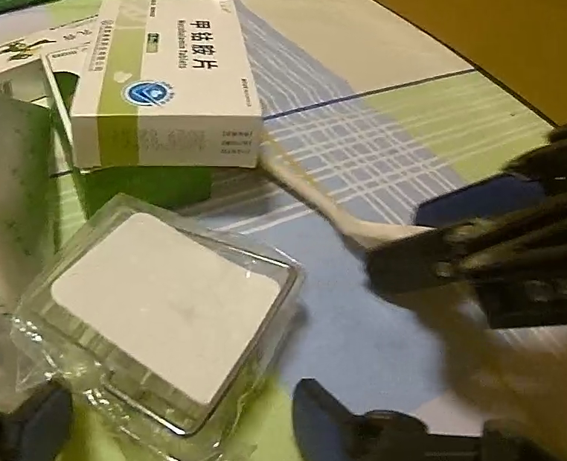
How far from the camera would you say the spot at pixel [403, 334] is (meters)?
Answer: 0.194 meters.
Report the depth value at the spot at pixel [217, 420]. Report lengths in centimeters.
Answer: 13.3 centimeters.
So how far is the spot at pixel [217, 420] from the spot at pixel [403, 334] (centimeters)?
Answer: 8.5 centimeters.
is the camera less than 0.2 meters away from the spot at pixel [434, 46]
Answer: No.
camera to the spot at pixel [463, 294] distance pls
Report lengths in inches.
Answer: 8.3 inches.
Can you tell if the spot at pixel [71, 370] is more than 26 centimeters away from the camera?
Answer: No.
